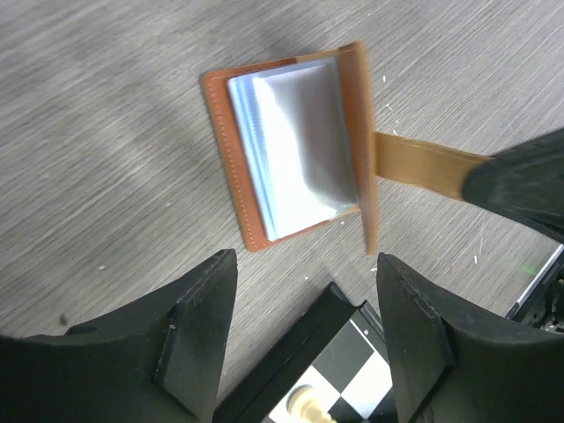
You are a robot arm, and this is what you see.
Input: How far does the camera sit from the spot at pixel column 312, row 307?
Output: About 258 millimetres from the camera.
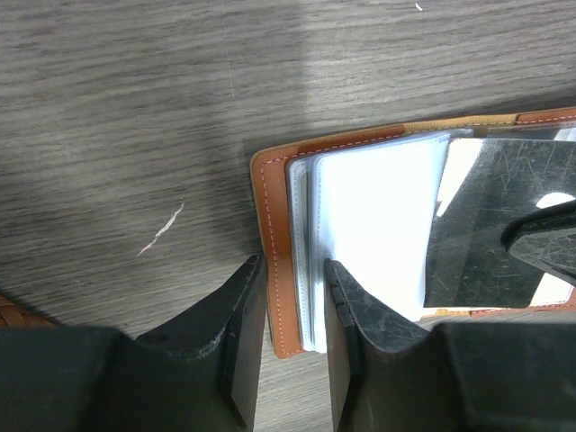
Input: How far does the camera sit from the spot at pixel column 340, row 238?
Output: About 158 millimetres from the camera.
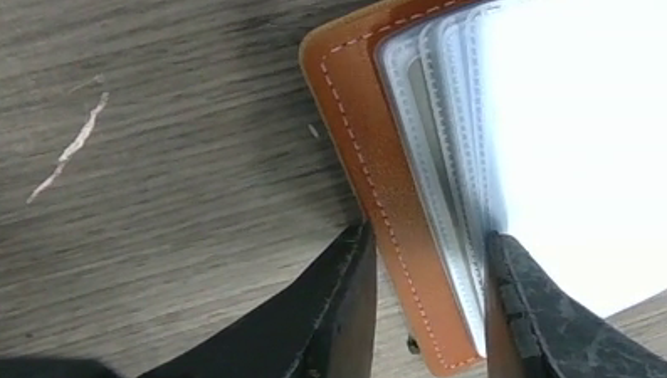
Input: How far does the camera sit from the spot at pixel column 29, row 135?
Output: About 129 millimetres from the camera.
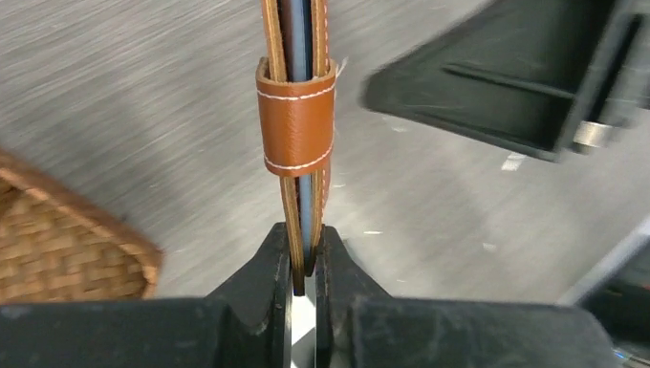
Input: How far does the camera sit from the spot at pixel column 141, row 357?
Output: About 31 millimetres from the camera.
